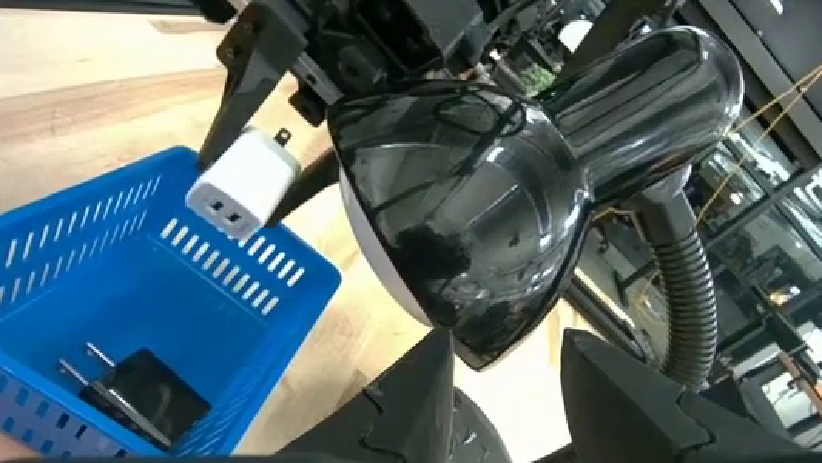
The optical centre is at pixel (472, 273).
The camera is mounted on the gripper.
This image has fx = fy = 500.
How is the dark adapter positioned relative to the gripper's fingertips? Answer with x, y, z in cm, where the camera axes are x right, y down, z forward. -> -15.4, 3.9, 11.0
